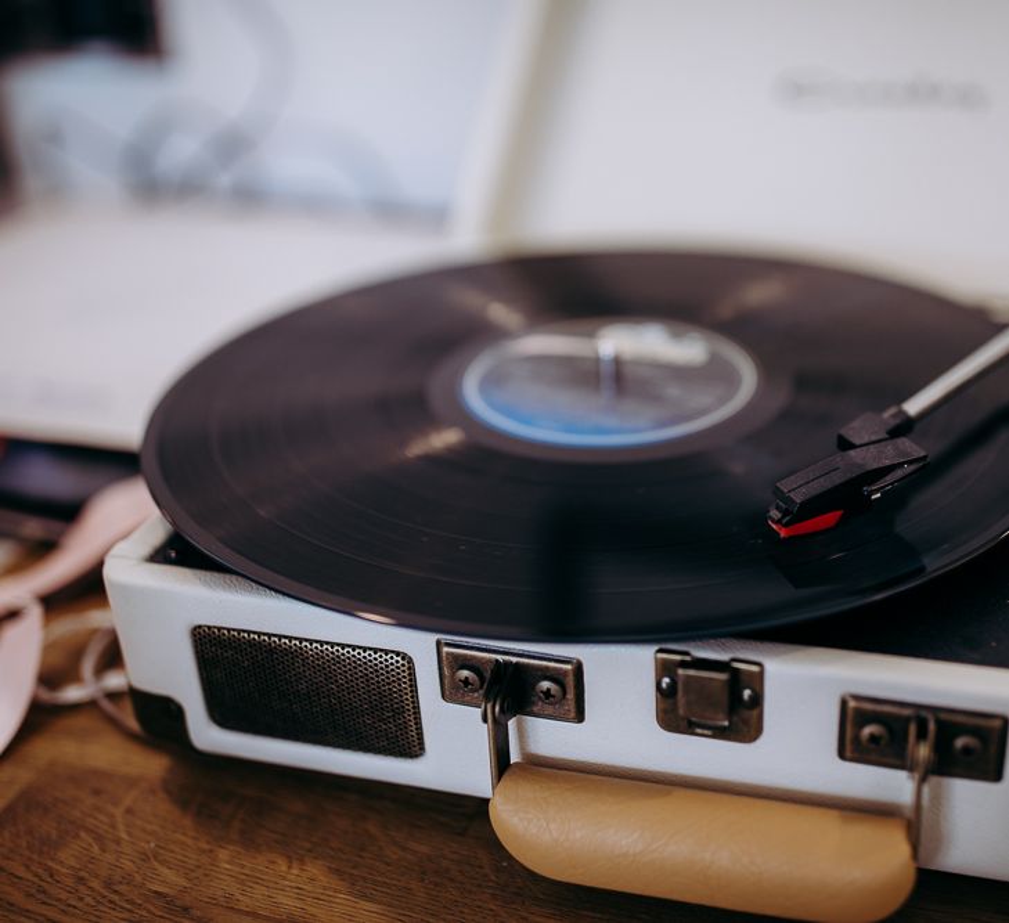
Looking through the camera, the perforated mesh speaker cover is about 20.6 inches away.
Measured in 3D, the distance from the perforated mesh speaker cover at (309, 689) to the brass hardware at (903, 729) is 6.9 inches.
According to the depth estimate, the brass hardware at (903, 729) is 18.6 inches from the camera.
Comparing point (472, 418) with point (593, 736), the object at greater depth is point (472, 418).
